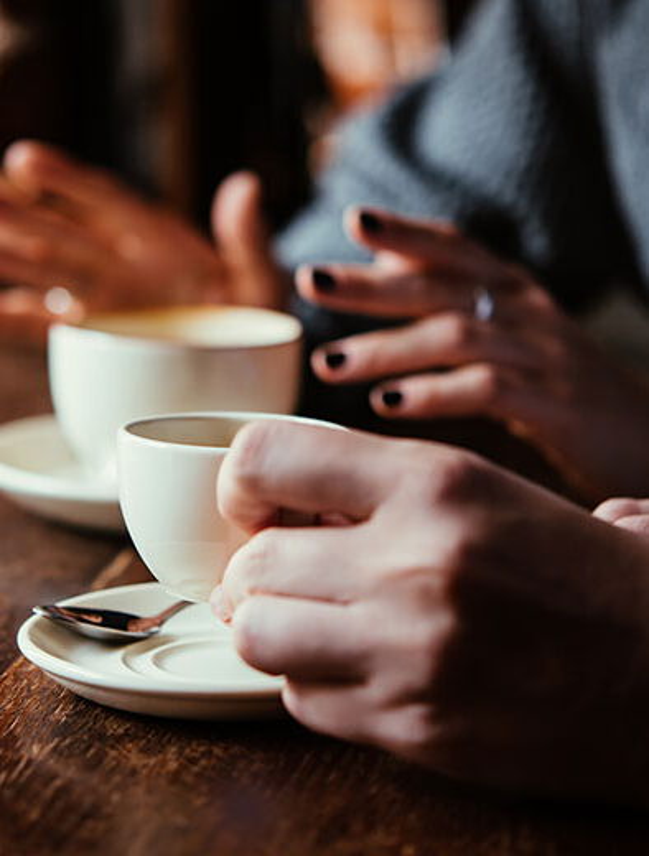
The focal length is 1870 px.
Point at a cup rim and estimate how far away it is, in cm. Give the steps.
Pixel: (178, 344)
Edges: (50, 328), (303, 331)
Size in pixels = √((303 − 50)² + (331 − 328)²) = 253 px
Real size ≈ 11.9 cm
Depth = focal length × real size ÷ size in pixels = 1870 × 11.9 ÷ 253 = 88.0 cm
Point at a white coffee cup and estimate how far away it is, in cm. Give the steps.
Pixel: (167, 369)
Edges: (51, 392), (298, 346)
Size in pixels = √((298 − 51)² + (392 − 346)²) = 251 px
Real size ≈ 11.2 cm
Depth = focal length × real size ÷ size in pixels = 1870 × 11.2 ÷ 251 = 83.4 cm
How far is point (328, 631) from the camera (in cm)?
53.3
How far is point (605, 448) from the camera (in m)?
0.91
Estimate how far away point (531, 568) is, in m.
0.53
